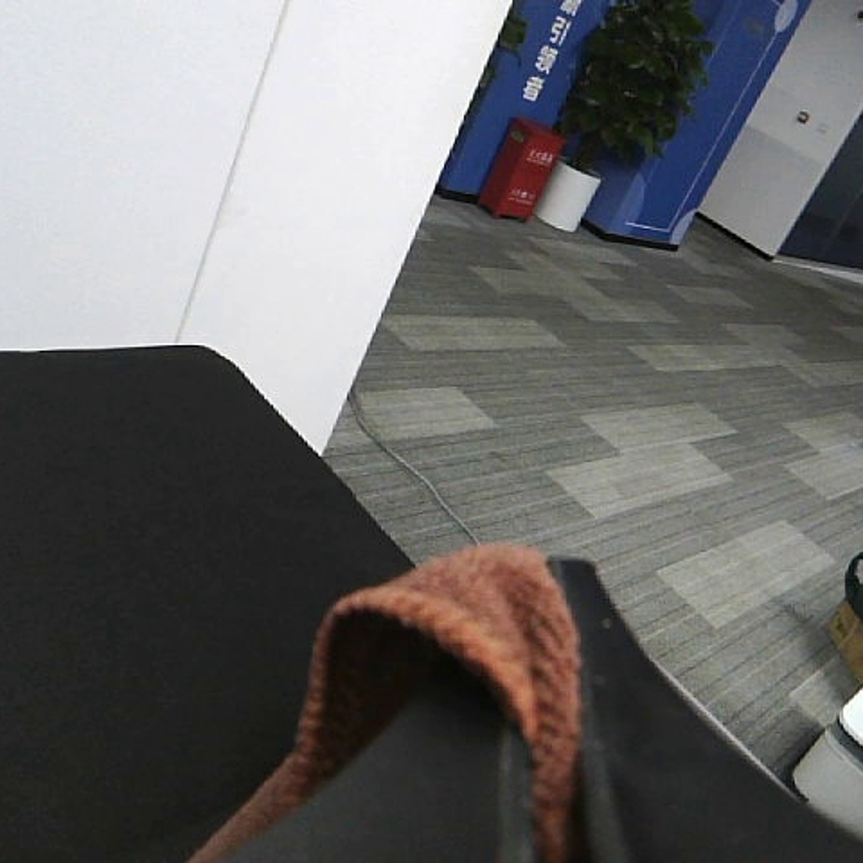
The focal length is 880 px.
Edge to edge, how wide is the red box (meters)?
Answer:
It measures about 0.35m.
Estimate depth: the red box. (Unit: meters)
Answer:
5.27m or so.
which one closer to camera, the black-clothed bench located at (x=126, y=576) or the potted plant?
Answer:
Closer: the black-clothed bench
